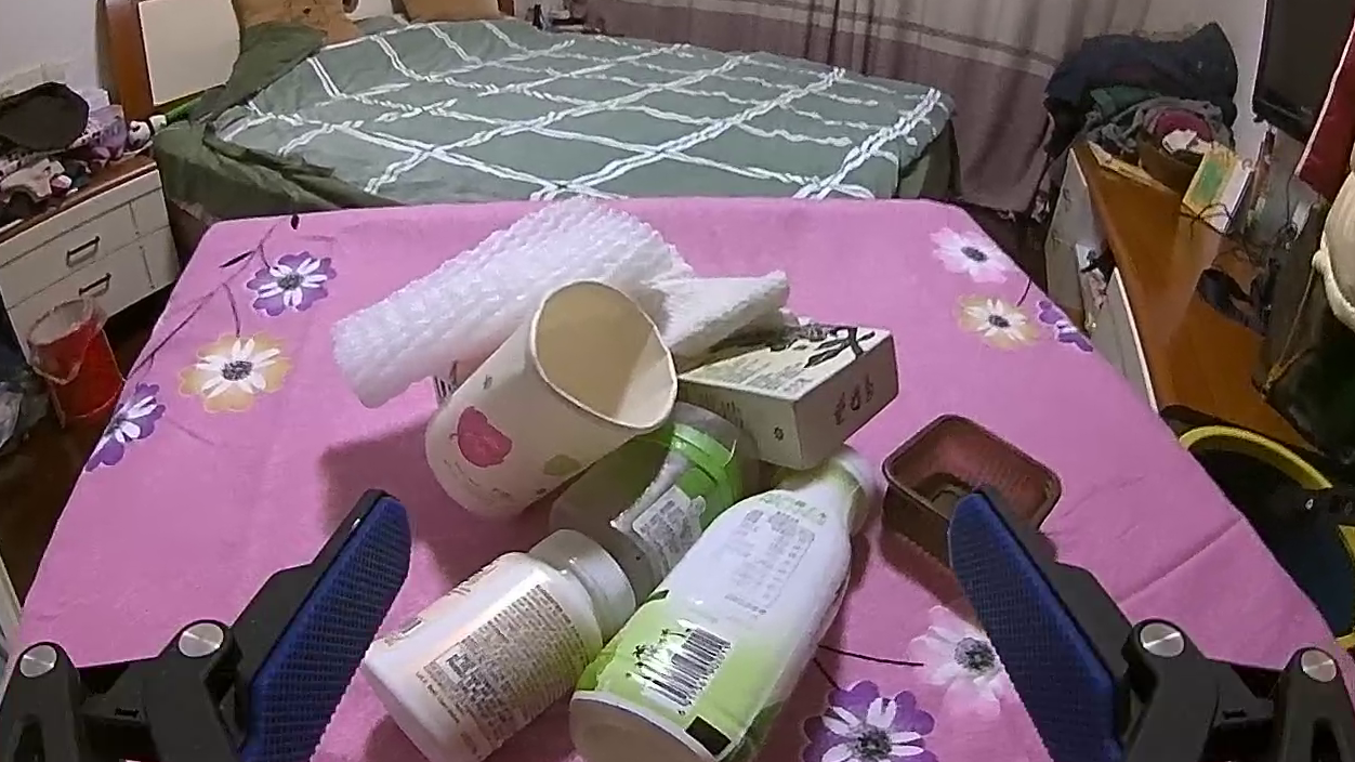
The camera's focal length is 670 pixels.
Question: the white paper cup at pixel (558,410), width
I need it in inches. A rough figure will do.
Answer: Best guess: 2 in.

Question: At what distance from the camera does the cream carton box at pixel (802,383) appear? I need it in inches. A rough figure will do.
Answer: 9 in, roughly.

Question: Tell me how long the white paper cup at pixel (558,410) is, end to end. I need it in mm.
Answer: Looks like 103 mm.

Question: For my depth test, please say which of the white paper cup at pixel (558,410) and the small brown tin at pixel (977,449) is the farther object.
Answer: The small brown tin is the more distant one.

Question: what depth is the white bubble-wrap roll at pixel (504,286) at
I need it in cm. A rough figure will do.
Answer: About 27 cm from the camera.

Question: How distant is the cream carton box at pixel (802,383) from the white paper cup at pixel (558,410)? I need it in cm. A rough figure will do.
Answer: About 9 cm.

